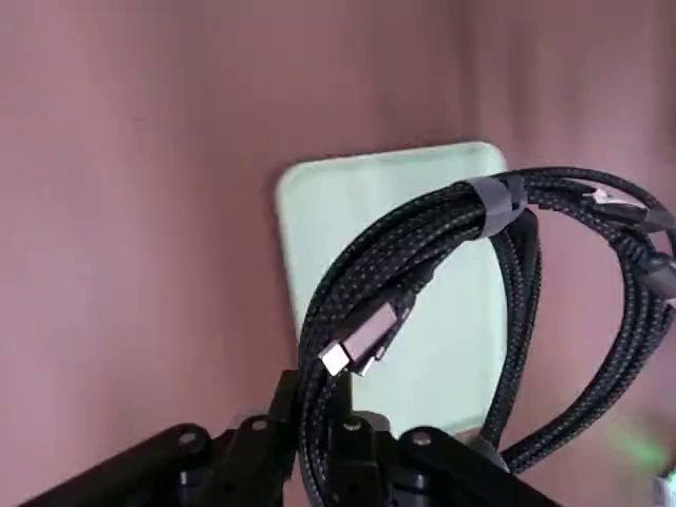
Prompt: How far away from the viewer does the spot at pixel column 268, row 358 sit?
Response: about 47.2 cm

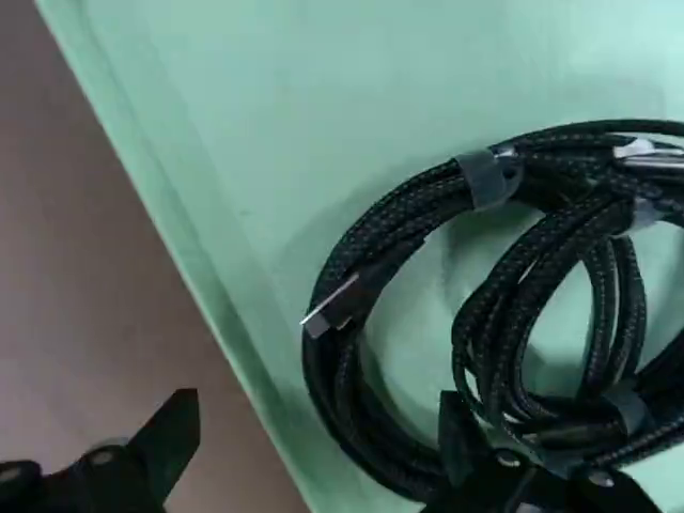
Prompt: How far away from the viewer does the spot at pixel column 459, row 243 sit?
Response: about 17.2 cm

